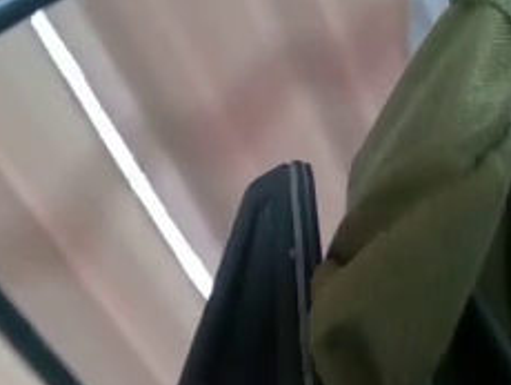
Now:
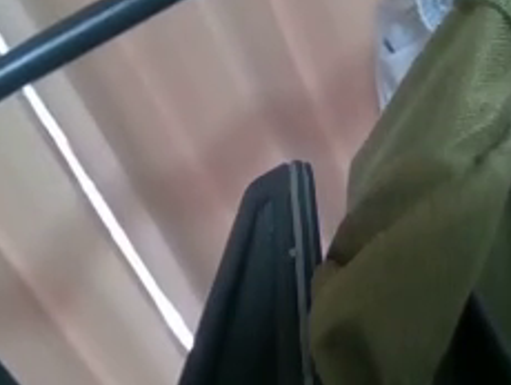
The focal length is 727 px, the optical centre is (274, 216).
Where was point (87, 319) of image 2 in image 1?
[104, 263]
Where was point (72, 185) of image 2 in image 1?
[87, 125]
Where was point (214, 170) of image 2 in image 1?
[234, 111]
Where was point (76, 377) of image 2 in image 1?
[93, 322]
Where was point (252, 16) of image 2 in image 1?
out of view
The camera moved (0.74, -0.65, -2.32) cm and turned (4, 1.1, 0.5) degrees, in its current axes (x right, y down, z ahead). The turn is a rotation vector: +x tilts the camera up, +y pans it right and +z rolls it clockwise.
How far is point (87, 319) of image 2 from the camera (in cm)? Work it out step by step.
Same point in image 1: (104, 263)
Lens distortion: small
Without the rotation = (104, 263) rotated by (-4, -1.1, -0.5) degrees = (89, 316)
Disparity in y = 316 − 319 = -3 px, too small to triangulate
Estimated depth ≈ 82.8 cm
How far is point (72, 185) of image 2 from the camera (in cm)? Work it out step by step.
Same point in image 1: (87, 125)
Lens distortion: small
Without the rotation = (87, 125) rotated by (-4, -1.1, -0.5) degrees = (73, 178)
Disparity in y = 178 − 185 = -7 px, too small to triangulate
Estimated depth ≈ 72.4 cm
